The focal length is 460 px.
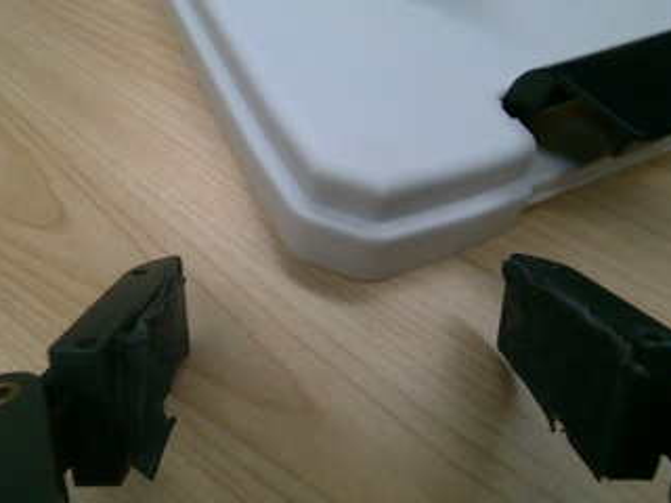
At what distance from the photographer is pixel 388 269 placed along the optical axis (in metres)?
0.113

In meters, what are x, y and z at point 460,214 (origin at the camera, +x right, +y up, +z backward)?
(0.028, 0.008, -0.106)

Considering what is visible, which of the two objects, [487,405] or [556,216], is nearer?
[487,405]

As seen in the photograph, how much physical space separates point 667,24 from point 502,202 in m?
0.079

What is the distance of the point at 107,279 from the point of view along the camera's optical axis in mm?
109

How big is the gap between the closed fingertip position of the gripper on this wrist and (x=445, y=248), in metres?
0.027

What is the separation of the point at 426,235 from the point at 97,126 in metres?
0.103

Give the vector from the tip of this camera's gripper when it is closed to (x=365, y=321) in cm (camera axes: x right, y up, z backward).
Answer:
(0.6, -1.0, 0.2)

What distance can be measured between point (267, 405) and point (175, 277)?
3.6 cm

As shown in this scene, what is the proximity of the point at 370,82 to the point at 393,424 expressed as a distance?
79mm

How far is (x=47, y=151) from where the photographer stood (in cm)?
12.7

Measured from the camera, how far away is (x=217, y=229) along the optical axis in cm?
12.0

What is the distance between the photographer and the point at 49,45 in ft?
0.493

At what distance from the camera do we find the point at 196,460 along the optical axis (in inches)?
3.61

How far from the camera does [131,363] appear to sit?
0.062m

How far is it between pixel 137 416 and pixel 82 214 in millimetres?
75

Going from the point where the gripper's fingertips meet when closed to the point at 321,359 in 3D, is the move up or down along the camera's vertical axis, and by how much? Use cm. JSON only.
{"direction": "down", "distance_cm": 1.8}

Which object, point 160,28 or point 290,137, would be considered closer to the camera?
point 290,137

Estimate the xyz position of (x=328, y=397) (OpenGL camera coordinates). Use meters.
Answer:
(-0.002, -0.032, -0.101)

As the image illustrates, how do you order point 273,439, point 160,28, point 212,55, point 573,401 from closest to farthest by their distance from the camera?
1. point 573,401
2. point 273,439
3. point 212,55
4. point 160,28

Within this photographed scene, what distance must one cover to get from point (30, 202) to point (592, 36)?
15.8 centimetres

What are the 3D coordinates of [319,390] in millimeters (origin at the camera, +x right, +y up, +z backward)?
(-4, -31, -102)

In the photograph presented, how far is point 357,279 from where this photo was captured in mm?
114

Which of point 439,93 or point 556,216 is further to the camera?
point 556,216

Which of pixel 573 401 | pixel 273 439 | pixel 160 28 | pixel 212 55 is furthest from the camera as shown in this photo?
pixel 160 28

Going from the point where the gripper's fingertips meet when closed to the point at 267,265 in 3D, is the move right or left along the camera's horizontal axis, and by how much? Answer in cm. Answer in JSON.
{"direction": "left", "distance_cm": 1.9}

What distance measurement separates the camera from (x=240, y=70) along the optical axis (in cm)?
11.4
